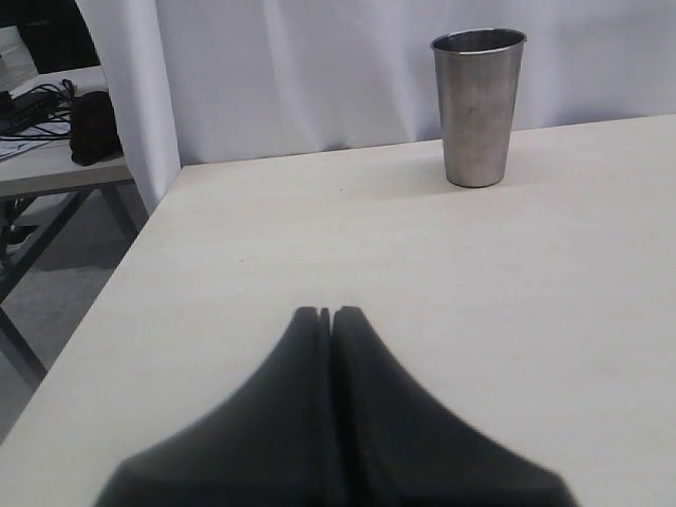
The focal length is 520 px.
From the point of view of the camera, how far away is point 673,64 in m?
0.625

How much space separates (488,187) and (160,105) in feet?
1.279

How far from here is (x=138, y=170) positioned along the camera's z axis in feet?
2.123

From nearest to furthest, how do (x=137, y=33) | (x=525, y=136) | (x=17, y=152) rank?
(x=137, y=33) → (x=525, y=136) → (x=17, y=152)

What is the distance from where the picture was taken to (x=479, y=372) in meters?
0.346

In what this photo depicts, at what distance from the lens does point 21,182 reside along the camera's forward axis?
78.6 centimetres

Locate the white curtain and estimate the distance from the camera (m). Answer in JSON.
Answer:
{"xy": [316, 75], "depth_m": 0.626}

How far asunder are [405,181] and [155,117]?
0.302 m

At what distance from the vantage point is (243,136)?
67.9 centimetres

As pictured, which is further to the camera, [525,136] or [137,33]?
[525,136]

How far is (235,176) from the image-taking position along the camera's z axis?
0.667m

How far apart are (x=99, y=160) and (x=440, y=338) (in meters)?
0.630

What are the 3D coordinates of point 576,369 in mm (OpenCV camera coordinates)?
(155, 90, 337)

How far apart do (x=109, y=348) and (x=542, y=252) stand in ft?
1.199

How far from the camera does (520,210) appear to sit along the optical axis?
19.85 inches

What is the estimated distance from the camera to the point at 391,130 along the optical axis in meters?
0.667

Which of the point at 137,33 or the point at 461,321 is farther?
the point at 137,33

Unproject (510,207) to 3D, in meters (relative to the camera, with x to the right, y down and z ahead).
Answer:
(0.172, -0.022, 0.512)
